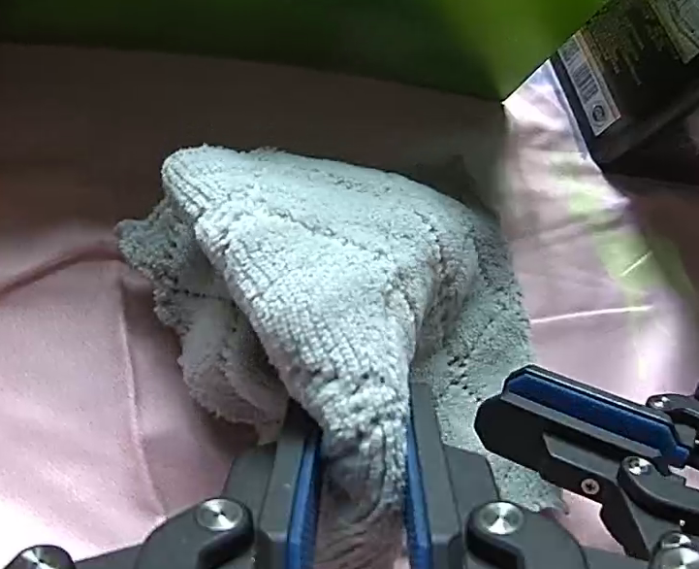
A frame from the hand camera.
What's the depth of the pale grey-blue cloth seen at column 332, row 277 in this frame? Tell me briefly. Roughly 0.108 m.
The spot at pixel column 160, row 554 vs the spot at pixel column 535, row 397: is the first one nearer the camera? yes
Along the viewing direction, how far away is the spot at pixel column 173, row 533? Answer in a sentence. It's roughly 0.078 m from the lens.
